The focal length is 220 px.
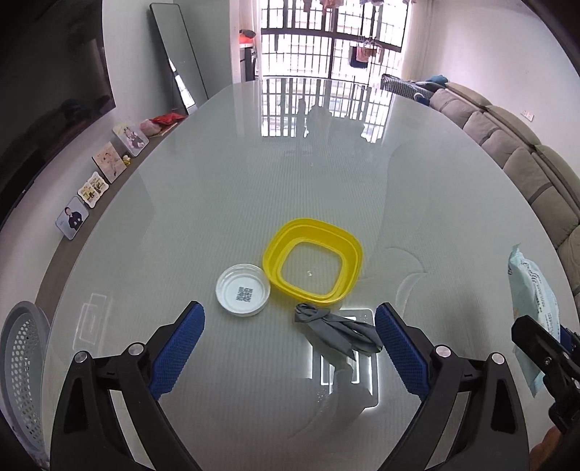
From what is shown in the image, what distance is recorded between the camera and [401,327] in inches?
3.29

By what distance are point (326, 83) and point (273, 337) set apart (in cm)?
84.8

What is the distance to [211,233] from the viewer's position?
0.659 feet

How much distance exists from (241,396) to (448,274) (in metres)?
0.210

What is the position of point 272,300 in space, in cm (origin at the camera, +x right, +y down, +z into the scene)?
(-1.3, 4.3, 16.2)

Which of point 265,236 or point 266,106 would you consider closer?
point 265,236

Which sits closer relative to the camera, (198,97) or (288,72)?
(198,97)

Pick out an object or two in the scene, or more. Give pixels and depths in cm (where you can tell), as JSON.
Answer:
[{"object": "crumpled grey scrap", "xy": [334, 328], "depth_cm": 14.0}, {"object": "grey perforated basket", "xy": [20, 362]}, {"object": "white round lid", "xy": [244, 290], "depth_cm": 15.6}, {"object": "sofa", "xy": [526, 163]}, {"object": "packet", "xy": [531, 297]}, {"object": "yellow plastic ring", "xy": [314, 259]}]

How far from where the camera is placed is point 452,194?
267 millimetres

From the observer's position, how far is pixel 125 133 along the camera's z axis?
0.912m

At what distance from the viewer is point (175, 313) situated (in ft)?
0.493

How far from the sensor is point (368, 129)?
15.01 inches

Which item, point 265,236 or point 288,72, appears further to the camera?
point 288,72

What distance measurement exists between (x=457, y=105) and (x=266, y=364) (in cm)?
280.1

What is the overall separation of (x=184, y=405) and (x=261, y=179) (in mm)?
238

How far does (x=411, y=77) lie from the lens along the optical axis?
96.23 inches

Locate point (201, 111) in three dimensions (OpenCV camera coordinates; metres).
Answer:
(-0.210, -0.313, 0.434)

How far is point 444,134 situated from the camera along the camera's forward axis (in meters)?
0.453
